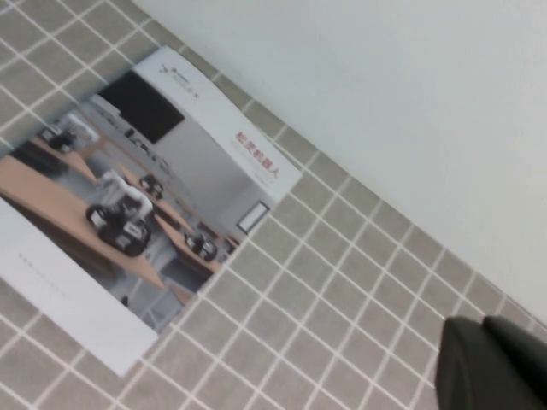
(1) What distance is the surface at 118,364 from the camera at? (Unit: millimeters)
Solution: 439 mm
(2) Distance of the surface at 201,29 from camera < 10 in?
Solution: nope
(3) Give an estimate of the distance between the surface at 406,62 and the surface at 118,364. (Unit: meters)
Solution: 0.365 m
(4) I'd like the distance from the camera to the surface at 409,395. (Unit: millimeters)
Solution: 539 mm
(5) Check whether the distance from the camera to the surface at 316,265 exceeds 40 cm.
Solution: yep
